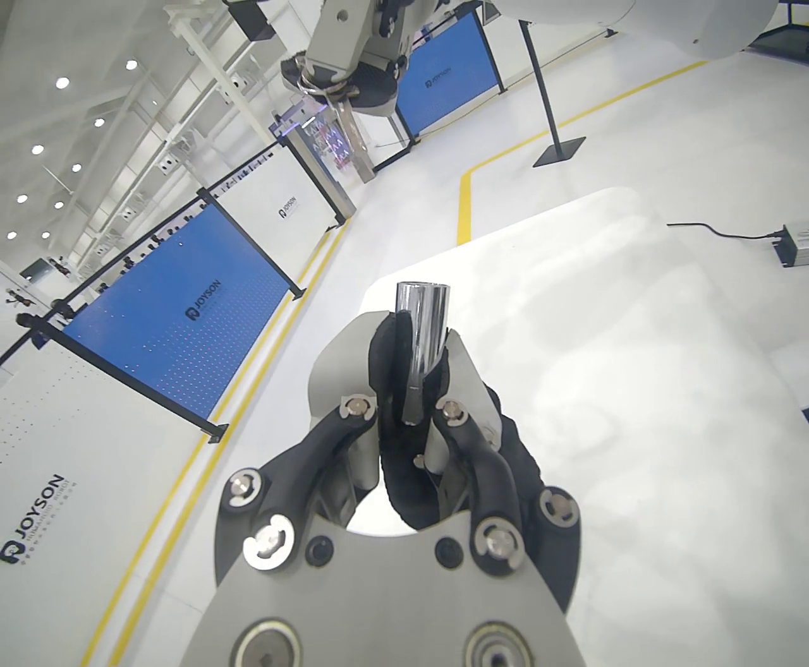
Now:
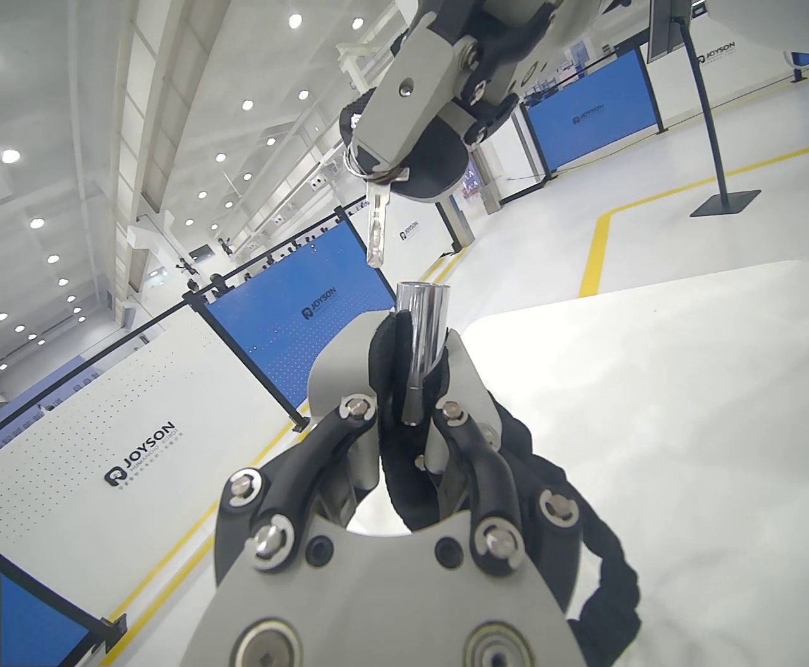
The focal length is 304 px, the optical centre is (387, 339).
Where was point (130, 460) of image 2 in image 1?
[23, 530]
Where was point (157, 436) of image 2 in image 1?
[45, 494]
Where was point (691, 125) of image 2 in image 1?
[526, 84]
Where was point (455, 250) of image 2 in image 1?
[339, 222]
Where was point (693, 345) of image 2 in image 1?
[546, 266]
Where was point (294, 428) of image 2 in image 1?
[210, 440]
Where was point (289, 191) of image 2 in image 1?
[134, 179]
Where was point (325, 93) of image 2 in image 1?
[157, 61]
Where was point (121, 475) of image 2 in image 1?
[18, 549]
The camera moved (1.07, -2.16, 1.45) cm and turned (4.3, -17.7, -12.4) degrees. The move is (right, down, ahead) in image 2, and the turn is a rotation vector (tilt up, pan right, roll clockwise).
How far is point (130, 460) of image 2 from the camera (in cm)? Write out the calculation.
Same point in image 1: (23, 530)
Lens distortion: too large to triangulate
Depth ≈ 171.1 cm
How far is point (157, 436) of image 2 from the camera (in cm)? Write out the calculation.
Same point in image 1: (45, 494)
Lens distortion: too large to triangulate
Depth ≈ 181.6 cm
